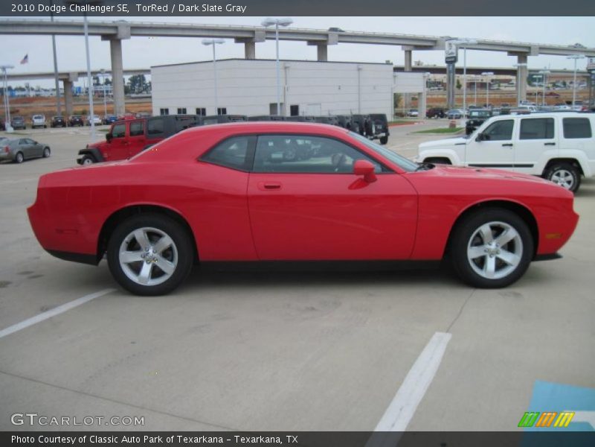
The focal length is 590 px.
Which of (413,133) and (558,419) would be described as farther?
(413,133)

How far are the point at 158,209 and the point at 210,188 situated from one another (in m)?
0.59

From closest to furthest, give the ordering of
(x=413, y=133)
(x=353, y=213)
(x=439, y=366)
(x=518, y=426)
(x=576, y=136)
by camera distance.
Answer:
1. (x=518, y=426)
2. (x=439, y=366)
3. (x=353, y=213)
4. (x=576, y=136)
5. (x=413, y=133)

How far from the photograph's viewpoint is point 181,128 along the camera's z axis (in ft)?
70.1

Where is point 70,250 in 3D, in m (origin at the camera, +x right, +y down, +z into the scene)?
(-2.25, 0.27, 5.86)

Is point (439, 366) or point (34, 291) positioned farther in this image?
point (34, 291)

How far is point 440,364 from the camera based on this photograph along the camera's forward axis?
4.12 meters

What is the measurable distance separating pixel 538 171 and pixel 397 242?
7.87 metres

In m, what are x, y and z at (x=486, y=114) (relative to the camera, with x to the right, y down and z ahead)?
(15.11, -8.70, 47.25)

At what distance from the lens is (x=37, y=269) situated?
706 cm

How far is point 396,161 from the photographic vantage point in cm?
600

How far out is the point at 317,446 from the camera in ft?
10.4

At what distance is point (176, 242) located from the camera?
5.66m

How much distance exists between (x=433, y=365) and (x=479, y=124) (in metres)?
33.0

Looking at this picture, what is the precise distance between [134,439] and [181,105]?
2412 inches

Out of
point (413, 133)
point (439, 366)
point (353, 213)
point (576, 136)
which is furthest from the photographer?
point (413, 133)

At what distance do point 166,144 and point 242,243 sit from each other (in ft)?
4.28

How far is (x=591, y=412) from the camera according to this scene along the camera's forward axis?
3479mm

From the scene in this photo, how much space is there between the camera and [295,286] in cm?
604

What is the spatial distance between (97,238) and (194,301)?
1144mm

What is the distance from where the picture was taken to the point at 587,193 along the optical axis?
12641mm

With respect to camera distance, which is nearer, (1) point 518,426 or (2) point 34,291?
(1) point 518,426

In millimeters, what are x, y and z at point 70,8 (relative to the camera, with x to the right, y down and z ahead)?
(-13938, -13162, 36312)
